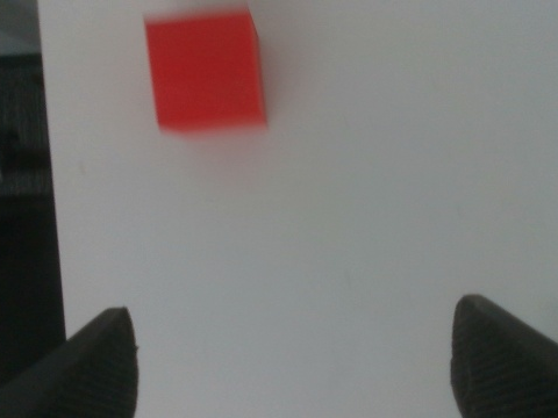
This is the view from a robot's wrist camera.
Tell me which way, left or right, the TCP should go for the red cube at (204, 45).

Left.

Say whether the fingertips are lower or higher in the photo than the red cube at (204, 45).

Lower.

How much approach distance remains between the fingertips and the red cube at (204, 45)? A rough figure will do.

15 centimetres.

